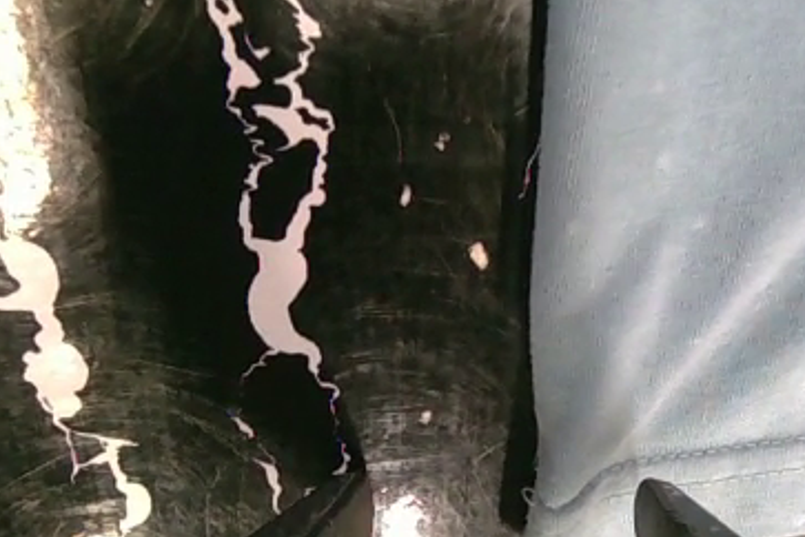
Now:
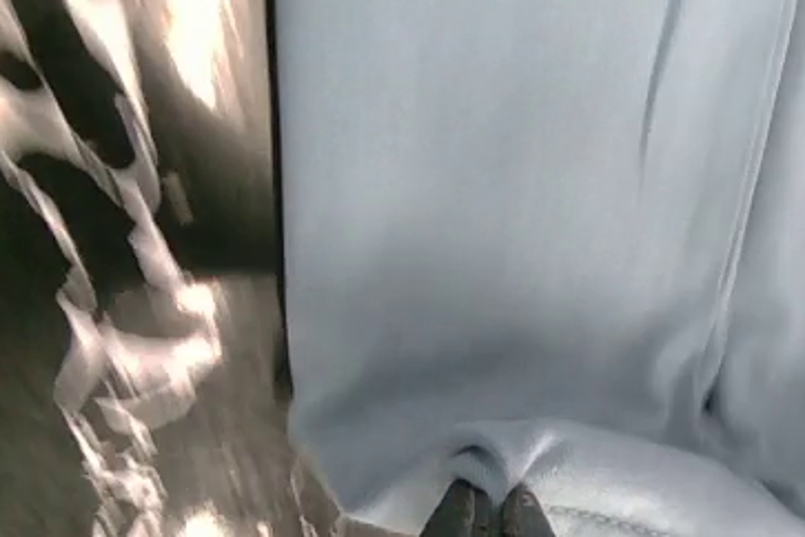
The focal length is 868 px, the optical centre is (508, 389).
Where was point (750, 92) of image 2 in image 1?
out of view
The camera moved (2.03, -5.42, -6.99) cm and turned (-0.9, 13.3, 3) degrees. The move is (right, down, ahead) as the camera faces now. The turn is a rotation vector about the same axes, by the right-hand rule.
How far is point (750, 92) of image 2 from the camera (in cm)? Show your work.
In image 1: out of view, so can't triangulate
Depth ≈ 19.4 cm
